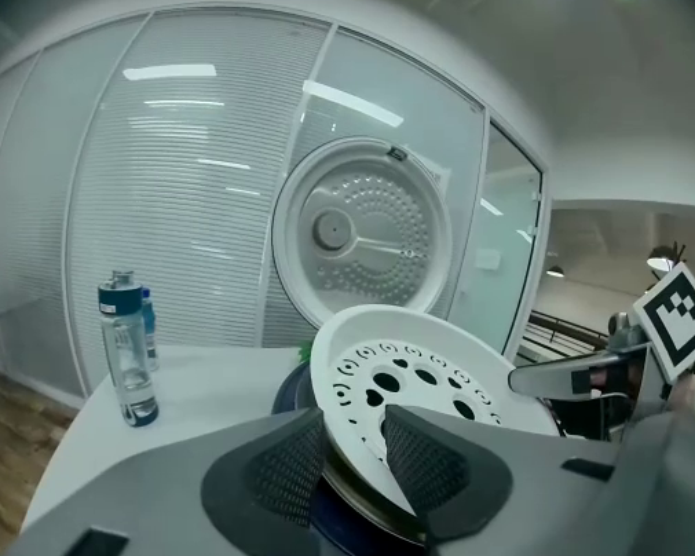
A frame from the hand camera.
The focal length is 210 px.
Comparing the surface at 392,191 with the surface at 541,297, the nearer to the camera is the surface at 392,191.
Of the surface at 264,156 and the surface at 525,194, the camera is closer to the surface at 264,156.
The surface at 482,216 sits 135 cm from the camera.
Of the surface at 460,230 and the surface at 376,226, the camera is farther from the surface at 460,230.
